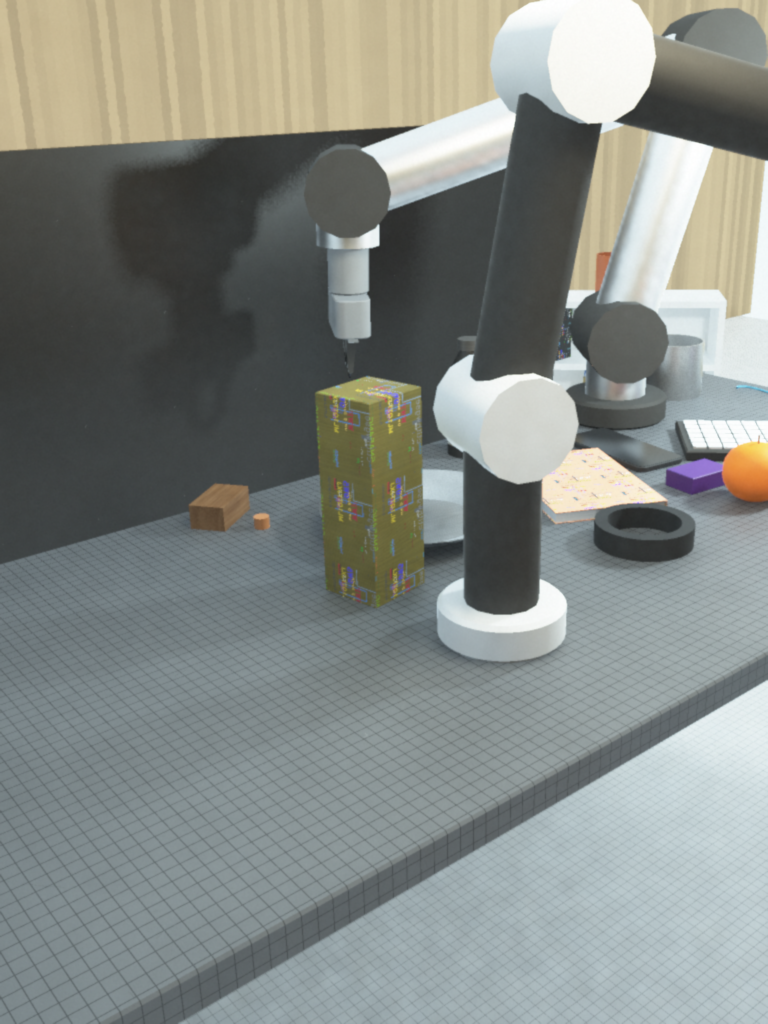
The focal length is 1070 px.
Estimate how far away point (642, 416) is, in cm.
146.6
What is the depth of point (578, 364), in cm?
273.4
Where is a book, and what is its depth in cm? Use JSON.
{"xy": [591, 487], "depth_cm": 123.2}
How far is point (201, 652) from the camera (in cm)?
92.5
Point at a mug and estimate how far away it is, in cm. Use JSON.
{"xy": [680, 368], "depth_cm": 157.9}
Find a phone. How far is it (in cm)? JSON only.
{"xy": [627, 450], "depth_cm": 136.7}
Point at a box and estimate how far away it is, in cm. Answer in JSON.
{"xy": [695, 476], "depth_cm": 123.5}
